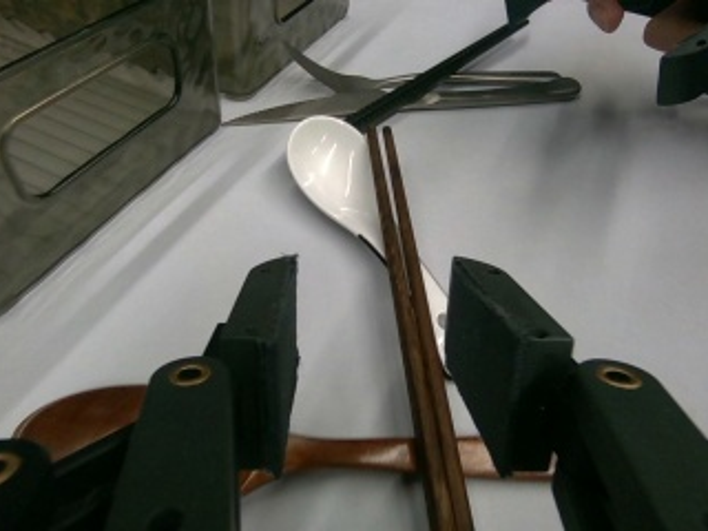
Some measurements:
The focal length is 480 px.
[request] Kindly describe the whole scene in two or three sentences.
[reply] Several utensils lie on a white surface, including a white spoon, a pair of brown chopsticks, a wooden spoon and metal cutlery. Greyish, semi-transparent containers with handle openings stand at the upper left. Dark gripper jaws occupy the foreground, and part of a hand is visible at the upper right.
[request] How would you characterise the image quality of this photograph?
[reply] The photograph is somewhat soft and grainy, with muted colours.
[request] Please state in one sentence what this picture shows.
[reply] The picture shows a dark two-jawed gripper above a white surface on which spoons, brown chopsticks and metal cutlery are lying.
[request] Distance of the wooden spoon at (x=339, y=454) from the lens? Roughly is fine. Don't use digits.
[reply] Six inches.
[request] how much farther is the spot at pixel (x=332, y=107) compared to the white spoon at (x=332, y=167)
Roughly is fine. Don't use digits.
[reply] Two inches.
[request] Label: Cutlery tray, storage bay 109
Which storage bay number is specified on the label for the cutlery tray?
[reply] Storage bay 109
